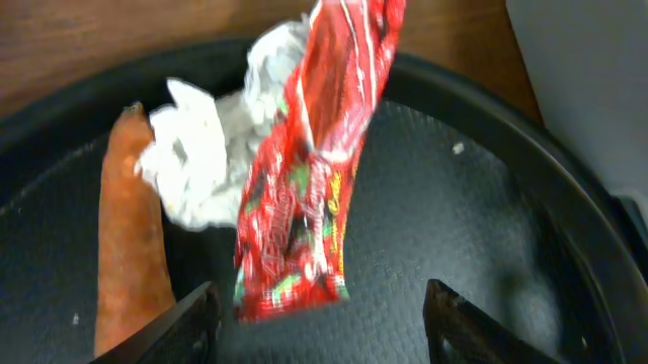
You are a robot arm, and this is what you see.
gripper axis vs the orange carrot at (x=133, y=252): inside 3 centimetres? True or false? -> False.
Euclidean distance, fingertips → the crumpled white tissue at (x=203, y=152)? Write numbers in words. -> Eight centimetres.
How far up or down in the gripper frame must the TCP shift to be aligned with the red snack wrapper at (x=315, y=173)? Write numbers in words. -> Up two centimetres.
